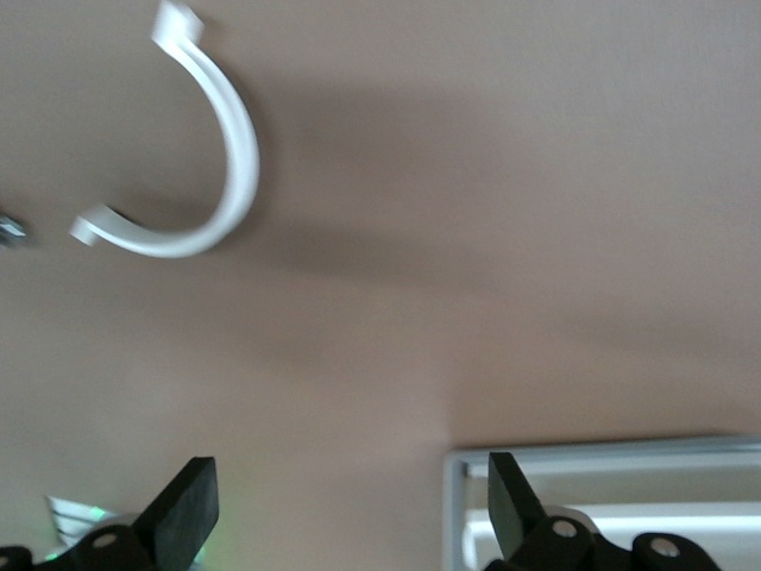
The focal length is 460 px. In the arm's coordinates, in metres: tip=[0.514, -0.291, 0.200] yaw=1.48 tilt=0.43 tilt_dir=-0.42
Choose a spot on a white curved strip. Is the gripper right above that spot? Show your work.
White curved strip: at (178, 29)
Where the gripper would land: (409, 242)
Error right in the image ≈ -0.146 m
Error up in the image ≈ 0.143 m
Image right, in the arm's axes = (cos(yaw), sin(yaw)) = (cos(1.48), sin(1.48)) = (0.091, 0.996)
Image up, in the arm's axes = (-sin(yaw), cos(yaw)) = (-0.996, 0.091)
Move = error right × image right + error up × image up = -0.146 × (0.091, 0.996) + 0.143 × (-0.996, 0.091) = (-0.156, -0.132) m
Goal = tip + move = (0.514, -0.291) + (-0.156, -0.132) = (0.358, -0.423) m
Length of the move = √((-0.156)² + (-0.132)²) = 0.204 m
Lined up (within 0.02 m)? 0.204 ≥ 0.02, so no
